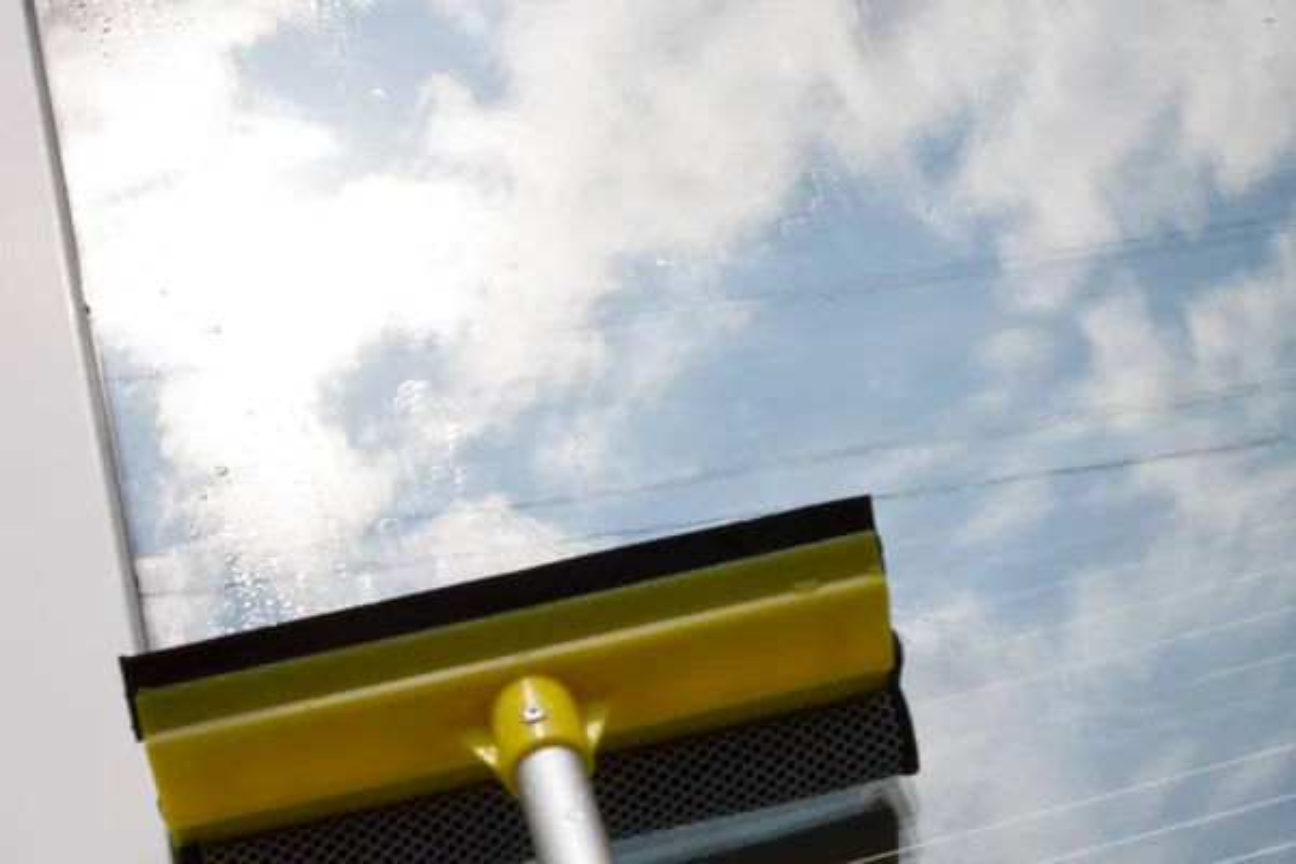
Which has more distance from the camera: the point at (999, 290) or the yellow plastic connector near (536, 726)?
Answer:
the point at (999, 290)
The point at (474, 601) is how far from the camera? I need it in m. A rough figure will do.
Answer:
0.84 metres
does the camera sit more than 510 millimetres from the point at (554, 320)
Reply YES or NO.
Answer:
YES
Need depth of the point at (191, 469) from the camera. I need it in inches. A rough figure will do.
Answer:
39 inches
